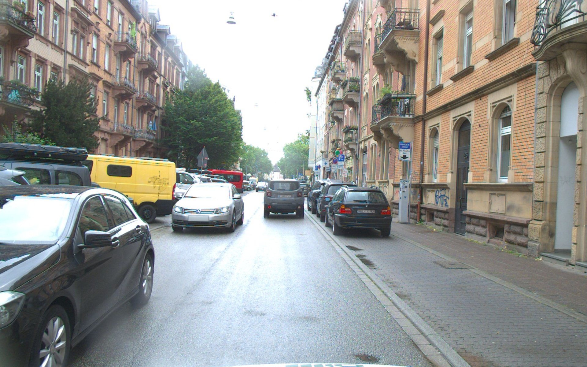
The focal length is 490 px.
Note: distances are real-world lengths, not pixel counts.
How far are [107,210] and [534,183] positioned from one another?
9531 millimetres

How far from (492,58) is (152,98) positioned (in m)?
41.5

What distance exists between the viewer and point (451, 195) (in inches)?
654

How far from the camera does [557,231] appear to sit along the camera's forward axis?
10.6 m

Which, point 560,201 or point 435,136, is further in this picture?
point 435,136

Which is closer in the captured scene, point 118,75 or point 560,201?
point 560,201

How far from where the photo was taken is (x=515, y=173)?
40.0 ft

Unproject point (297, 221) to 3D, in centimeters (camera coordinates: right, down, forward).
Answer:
(-1, 152, 1902)

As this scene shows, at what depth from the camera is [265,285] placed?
289 inches

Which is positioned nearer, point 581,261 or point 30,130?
point 581,261

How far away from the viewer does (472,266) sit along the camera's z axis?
9350mm

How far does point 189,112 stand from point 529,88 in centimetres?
4476

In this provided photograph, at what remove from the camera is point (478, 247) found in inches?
483

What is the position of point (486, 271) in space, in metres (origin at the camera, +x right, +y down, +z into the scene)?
(3.38, 1.55, 8.85)

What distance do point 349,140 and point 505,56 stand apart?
961 inches

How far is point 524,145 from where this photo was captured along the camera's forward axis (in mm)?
11769

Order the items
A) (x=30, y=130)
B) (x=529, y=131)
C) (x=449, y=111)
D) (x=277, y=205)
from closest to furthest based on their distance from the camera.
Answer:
(x=529, y=131)
(x=449, y=111)
(x=277, y=205)
(x=30, y=130)

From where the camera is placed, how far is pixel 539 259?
10.3 metres

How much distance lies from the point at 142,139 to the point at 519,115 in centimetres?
4120

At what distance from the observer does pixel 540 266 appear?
9405 mm

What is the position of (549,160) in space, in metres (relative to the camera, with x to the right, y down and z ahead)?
(5.41, -0.41, 10.65)

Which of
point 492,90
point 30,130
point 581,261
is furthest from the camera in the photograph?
point 30,130

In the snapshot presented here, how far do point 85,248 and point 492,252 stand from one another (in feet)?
32.0
